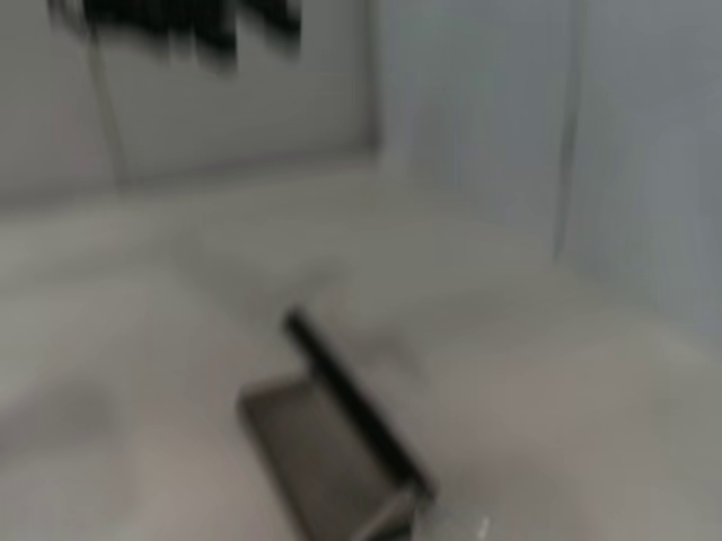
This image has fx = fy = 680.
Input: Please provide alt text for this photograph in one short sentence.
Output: A blurred view of a dark, open, box-like object on a pale surface beside light-coloured panels.
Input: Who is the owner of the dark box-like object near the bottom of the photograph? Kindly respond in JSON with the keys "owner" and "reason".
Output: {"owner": null, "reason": "The owner cannot be determined from the photograph."}
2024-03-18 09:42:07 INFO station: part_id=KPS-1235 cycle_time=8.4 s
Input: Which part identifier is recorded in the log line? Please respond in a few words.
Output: KPS-1235
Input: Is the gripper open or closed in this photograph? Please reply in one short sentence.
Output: It cannot be determined whether the gripper is open or closed, as its jaws are not clearly visible.
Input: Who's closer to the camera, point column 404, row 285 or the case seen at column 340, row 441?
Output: The case seen at column 340, row 441.
